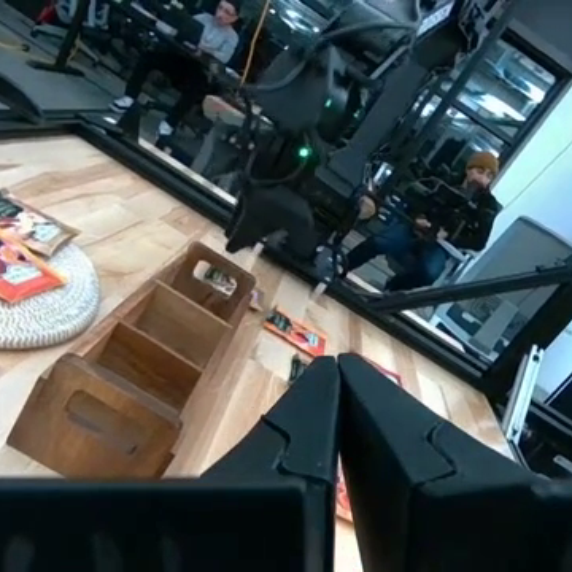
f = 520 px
The tea packet at 19,220, relative to the gripper: left side or right side?
Left

The tea packet at 19,220: how far in front of the fingers, along the direction the hand points in cm? Round it. Say it as you would aloud.
Thirty-two centimetres

